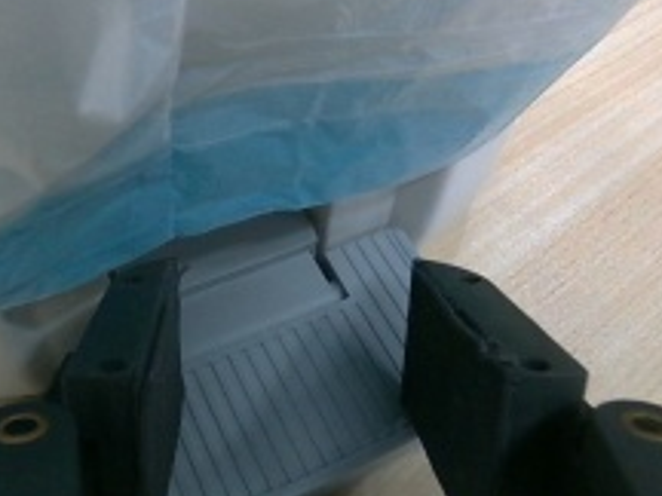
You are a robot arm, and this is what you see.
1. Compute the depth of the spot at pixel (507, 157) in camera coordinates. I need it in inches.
7.1 inches
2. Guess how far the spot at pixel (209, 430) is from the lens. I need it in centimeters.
9.2 centimeters
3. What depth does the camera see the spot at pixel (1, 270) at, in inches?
2.8 inches
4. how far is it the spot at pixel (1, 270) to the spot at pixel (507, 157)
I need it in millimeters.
139 millimeters
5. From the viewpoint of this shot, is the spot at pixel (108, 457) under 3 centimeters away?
no
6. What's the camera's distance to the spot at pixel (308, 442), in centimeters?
9.4 centimeters
